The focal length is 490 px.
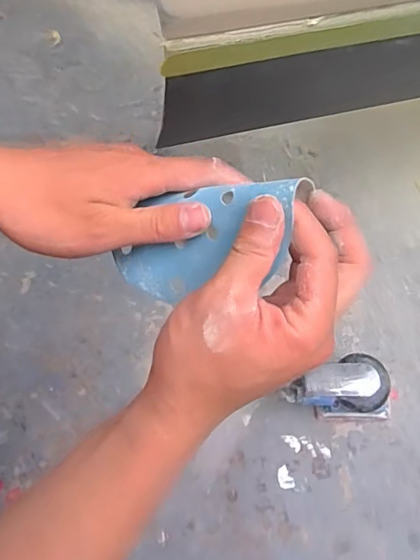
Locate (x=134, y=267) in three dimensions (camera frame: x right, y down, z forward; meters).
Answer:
(-0.048, -0.010, 0.321)

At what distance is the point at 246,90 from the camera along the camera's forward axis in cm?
31.2

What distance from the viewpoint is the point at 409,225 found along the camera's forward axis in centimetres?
76.0

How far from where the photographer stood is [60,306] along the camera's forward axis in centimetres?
73.4

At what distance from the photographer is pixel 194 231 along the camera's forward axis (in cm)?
27.9

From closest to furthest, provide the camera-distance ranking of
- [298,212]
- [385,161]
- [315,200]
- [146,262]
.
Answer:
[298,212] < [315,200] < [146,262] < [385,161]

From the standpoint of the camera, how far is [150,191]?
291 mm

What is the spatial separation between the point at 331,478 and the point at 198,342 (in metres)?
0.47

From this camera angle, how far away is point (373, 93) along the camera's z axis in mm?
367

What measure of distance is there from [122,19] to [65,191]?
845 mm

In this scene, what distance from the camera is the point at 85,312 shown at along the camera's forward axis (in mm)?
731

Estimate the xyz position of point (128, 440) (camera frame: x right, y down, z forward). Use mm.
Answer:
(-41, 81, 264)

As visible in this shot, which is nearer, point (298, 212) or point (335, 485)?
point (298, 212)

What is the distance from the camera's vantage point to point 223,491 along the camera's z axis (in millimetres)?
641

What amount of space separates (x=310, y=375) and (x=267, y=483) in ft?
0.51

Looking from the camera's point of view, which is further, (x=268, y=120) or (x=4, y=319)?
(x=4, y=319)

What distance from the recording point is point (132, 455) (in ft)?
0.85

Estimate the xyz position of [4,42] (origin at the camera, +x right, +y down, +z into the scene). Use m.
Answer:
(-0.400, -0.467, 0.944)

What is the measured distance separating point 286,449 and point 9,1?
3.285 feet

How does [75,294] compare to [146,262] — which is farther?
[75,294]

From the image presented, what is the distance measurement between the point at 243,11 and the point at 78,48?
815mm

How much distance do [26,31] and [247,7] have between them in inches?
34.86

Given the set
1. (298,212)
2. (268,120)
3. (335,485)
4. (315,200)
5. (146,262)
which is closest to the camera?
(298,212)
